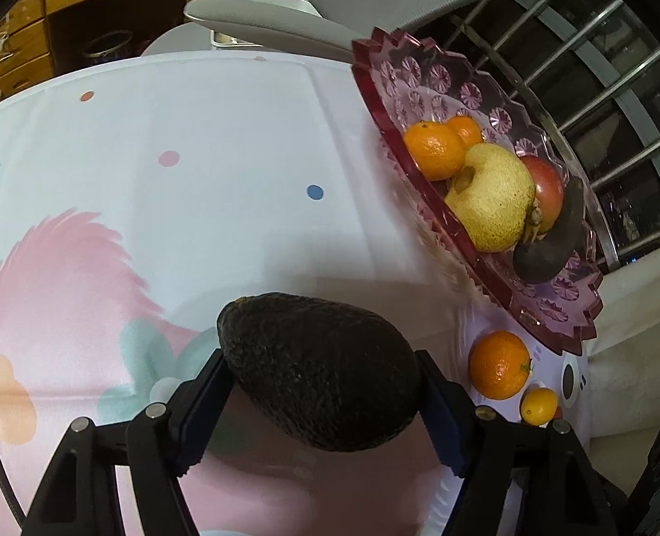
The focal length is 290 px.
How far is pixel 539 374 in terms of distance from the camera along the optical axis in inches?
7.86

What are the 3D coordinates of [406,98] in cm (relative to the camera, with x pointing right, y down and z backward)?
(6.3, -13.7, -19.7)

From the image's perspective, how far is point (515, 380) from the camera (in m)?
0.139

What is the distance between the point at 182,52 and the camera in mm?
172

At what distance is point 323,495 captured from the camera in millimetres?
111

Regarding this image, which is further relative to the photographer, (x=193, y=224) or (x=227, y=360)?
(x=193, y=224)

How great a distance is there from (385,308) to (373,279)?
0.060ft

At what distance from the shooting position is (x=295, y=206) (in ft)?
0.521

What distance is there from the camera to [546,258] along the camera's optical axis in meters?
0.162

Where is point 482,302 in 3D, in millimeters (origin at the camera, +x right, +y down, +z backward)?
(114, 25, -192)

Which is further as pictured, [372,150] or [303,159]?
[372,150]

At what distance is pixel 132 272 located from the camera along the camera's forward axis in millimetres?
114

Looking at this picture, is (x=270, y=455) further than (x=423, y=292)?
No

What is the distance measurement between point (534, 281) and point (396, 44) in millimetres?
205

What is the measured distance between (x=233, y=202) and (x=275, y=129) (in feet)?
0.215

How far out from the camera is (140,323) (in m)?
0.109

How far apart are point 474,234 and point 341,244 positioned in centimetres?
8.0
